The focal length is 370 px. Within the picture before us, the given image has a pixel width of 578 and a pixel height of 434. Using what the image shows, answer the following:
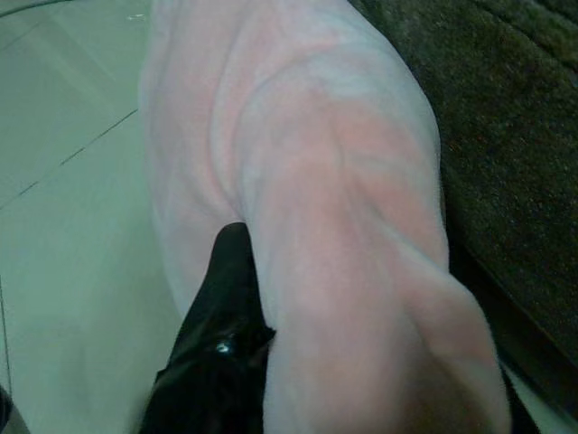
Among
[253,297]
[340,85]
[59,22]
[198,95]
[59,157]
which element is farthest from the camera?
[59,22]

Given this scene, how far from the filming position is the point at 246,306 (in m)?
0.061

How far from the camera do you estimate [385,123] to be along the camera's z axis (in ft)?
0.249

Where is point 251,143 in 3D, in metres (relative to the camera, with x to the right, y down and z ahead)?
(-0.009, -0.017, 0.086)

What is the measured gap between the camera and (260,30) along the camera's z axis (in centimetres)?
10.6

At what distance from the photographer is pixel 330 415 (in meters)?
0.067

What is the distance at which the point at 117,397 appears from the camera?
440mm

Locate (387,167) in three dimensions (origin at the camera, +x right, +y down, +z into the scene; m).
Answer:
(0.019, -0.009, 0.069)

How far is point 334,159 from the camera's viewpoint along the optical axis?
2.70 inches

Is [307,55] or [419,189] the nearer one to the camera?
[419,189]

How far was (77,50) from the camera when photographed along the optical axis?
2.748 ft

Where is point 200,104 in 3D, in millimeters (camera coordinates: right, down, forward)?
(-28, -35, 117)

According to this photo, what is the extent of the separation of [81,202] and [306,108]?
2.095 feet

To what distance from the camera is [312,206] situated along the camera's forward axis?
0.063 m

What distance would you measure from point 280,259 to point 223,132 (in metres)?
0.053

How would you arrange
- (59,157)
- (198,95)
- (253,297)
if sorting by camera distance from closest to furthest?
1. (253,297)
2. (198,95)
3. (59,157)

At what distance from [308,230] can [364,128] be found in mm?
27

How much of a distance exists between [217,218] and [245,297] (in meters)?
0.048

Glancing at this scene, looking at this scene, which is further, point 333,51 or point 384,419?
point 333,51

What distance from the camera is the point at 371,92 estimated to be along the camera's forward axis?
3.21 inches

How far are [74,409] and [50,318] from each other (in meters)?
0.139

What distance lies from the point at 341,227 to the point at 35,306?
24.72 inches

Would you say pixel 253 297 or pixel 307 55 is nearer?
pixel 253 297
